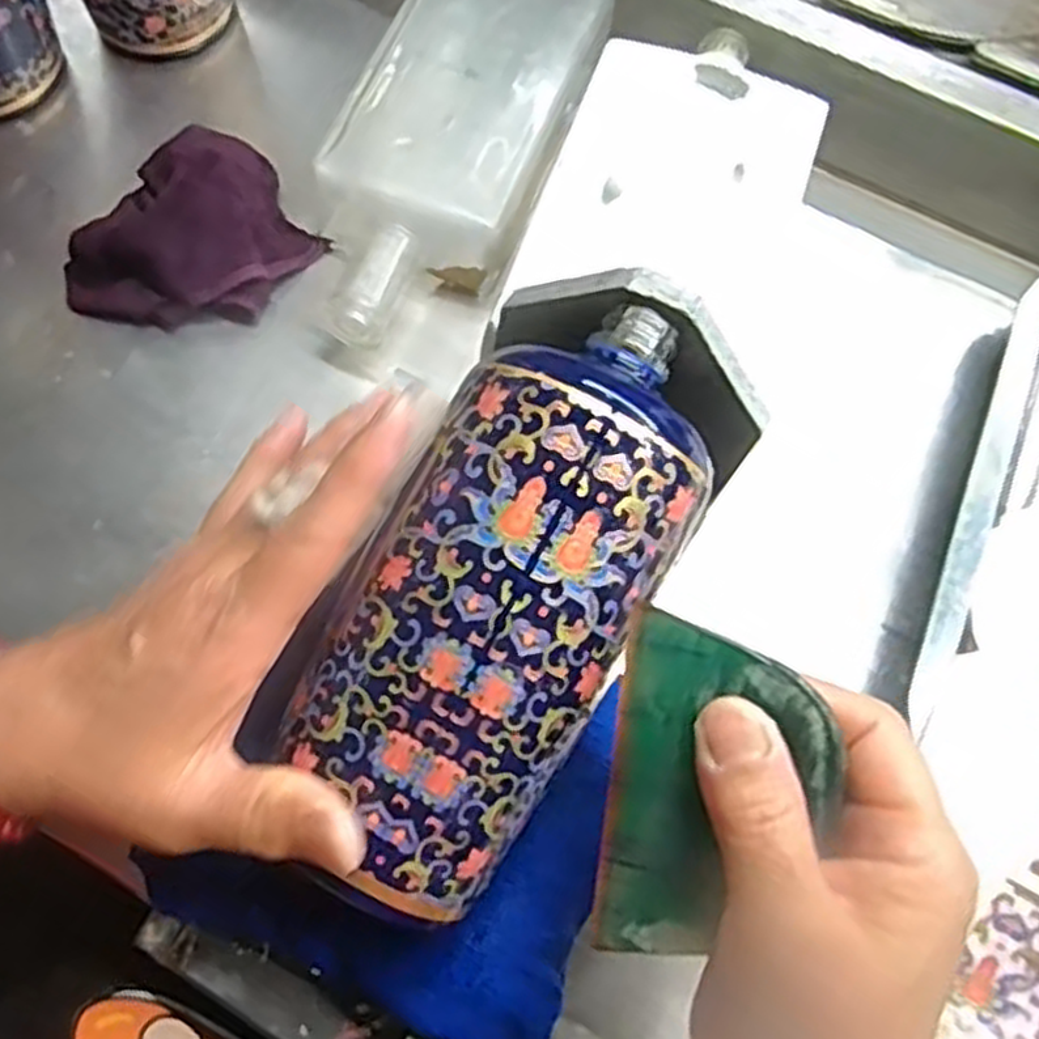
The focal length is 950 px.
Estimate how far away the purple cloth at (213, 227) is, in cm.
42.4
